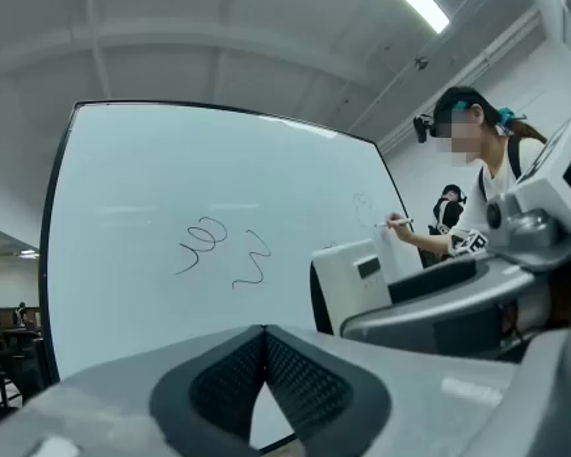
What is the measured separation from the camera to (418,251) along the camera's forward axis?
0.79m

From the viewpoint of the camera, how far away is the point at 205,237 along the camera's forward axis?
0.39 m

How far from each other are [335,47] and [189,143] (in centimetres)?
264.6

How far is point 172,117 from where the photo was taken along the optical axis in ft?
1.47

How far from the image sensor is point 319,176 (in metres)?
0.63

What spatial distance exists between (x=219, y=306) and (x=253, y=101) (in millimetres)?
3008

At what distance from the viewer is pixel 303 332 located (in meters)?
0.10

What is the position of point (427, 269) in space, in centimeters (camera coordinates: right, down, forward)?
(11.0, 3.2, 14.0)

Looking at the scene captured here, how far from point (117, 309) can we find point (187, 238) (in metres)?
0.19

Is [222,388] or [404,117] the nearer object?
[222,388]

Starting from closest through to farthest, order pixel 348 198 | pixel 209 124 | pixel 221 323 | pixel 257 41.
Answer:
pixel 221 323 < pixel 209 124 < pixel 348 198 < pixel 257 41

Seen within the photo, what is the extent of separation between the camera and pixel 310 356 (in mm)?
72

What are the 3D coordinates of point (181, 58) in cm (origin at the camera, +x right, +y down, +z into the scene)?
(-117.1, -205.7, 169.9)

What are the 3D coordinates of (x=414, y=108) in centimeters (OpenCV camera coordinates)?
(210.0, -185.5, 263.8)

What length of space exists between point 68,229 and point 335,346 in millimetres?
474

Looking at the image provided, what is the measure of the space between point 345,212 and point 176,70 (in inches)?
106.81

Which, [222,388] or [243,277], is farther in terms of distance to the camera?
[243,277]

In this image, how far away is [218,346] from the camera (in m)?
0.08

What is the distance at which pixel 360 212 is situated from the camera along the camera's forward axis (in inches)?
26.41

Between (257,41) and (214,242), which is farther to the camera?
(257,41)

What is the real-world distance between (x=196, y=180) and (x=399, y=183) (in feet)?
10.48

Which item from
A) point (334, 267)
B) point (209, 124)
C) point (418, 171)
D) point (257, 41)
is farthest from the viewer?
point (418, 171)

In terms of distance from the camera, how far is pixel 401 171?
2.88m
